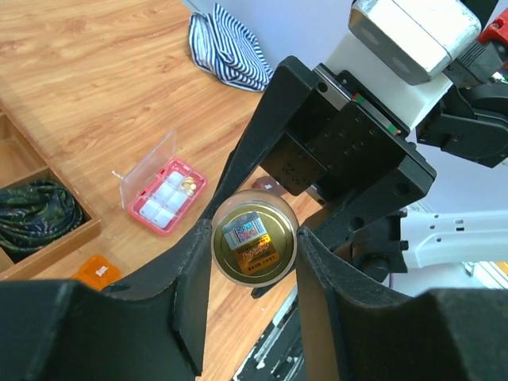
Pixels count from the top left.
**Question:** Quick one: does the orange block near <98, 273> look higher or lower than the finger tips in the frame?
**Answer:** Lower

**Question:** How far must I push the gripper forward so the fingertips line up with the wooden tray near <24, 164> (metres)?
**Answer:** 0.185 m

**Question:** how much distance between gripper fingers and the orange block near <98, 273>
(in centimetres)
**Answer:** 27.8 cm

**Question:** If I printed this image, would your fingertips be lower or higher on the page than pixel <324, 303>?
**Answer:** Higher

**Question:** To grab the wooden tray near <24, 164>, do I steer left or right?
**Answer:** Left

